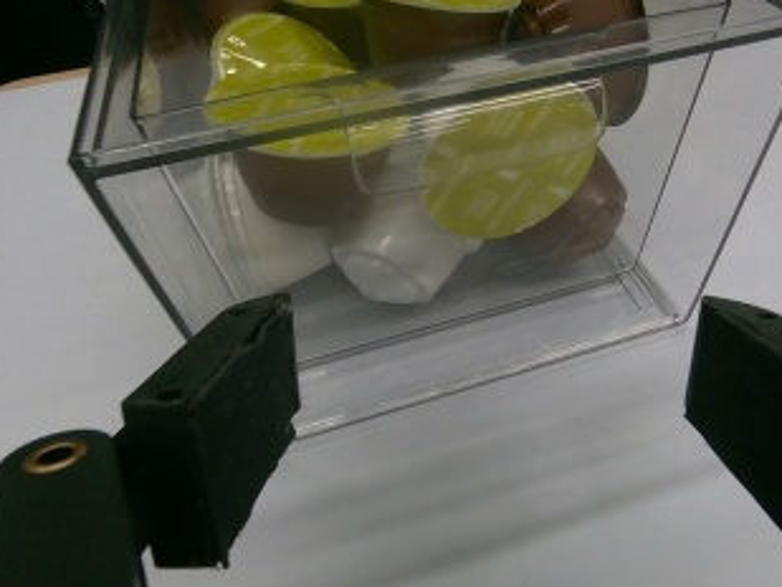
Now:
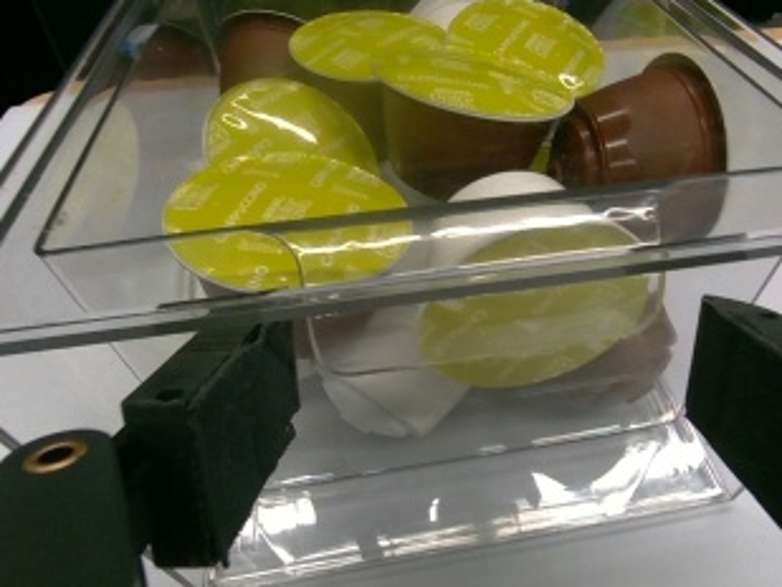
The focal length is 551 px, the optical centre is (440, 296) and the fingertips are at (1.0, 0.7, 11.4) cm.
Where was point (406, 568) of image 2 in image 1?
[418, 408]
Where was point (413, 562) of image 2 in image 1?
[424, 404]
